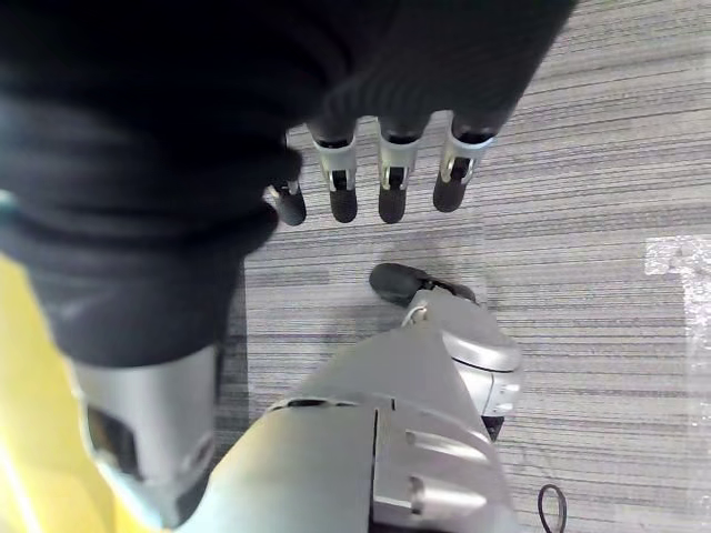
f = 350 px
**Question:** camera to pixel (342, 342) distance pls
Report lengths in cm. Digits only.
**Answer:** 65.2

**Question:** Depth of pixel (472, 44) from the viewer? Report lengths in cm. Digits only.
**Answer:** 7.5

**Question:** Pixel (589, 123) is how far from the camera? Report lengths in cm. Digits only.
**Answer:** 51.5

**Question:** So how far away from us is pixel (156, 247) in this picture? Report lengths in cm. Digits only.
**Answer:** 5.5

**Question:** Now determine: pixel (388, 211) or pixel (693, 84), which is farther from the camera?
**Answer:** pixel (693, 84)

**Question:** Distance of pixel (693, 84) relative to pixel (156, 247)? Report lengths in cm. Digits only.
**Answer:** 71.5

**Question:** distance from camera to pixel (527, 418)? Report lengths in cm. Digits only.
**Answer:** 55.2

